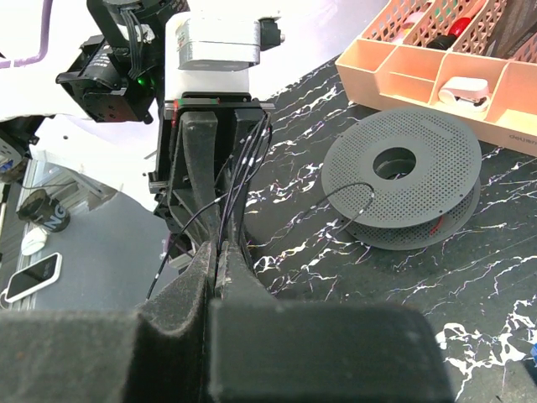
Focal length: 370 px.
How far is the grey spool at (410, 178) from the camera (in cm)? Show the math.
Actual size ~ 19.0 cm
Edge pixels: (321, 178), (477, 178)
Size in pixels = 477 - 321 = 156 px
Depth = focal length * actual size / size in pixels = 370 * 19.0 / 156 = 45.1 cm
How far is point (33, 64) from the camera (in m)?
0.39
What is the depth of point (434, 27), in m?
0.61
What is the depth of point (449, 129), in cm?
47.2
